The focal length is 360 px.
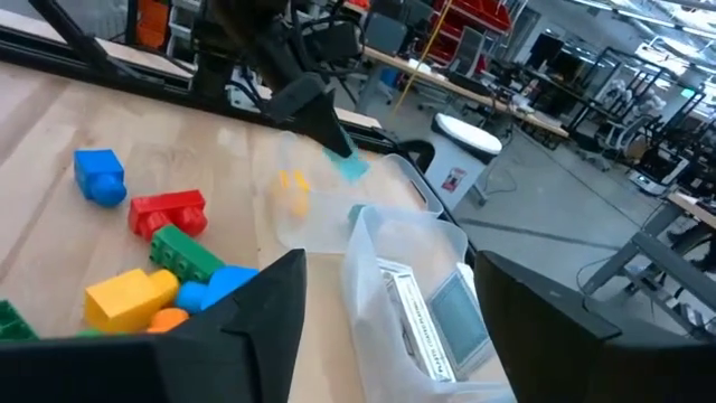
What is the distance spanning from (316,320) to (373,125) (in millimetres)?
517

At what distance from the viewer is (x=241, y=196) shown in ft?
1.463

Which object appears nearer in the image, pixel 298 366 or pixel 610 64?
pixel 298 366

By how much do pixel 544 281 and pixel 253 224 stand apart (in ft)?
1.216

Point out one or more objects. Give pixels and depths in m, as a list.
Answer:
- red brick (168, 211): 0.341 m
- blue brick (99, 177): 0.337 m

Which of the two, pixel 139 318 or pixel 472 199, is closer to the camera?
pixel 139 318

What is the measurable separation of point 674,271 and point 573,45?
4.041 metres

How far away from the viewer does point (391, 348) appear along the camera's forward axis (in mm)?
273

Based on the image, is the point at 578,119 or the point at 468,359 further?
the point at 578,119

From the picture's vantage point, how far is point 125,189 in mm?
350

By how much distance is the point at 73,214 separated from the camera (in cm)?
32.7

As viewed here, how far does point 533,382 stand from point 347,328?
290mm

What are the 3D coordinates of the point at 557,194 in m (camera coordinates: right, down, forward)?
(2.207, -0.099, 4.017)

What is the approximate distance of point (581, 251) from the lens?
3060mm

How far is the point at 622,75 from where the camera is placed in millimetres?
4953

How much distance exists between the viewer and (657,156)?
4.885 metres

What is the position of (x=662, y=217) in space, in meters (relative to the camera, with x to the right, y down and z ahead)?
(1.849, 0.089, 2.183)

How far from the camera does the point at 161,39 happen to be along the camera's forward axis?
2186 millimetres
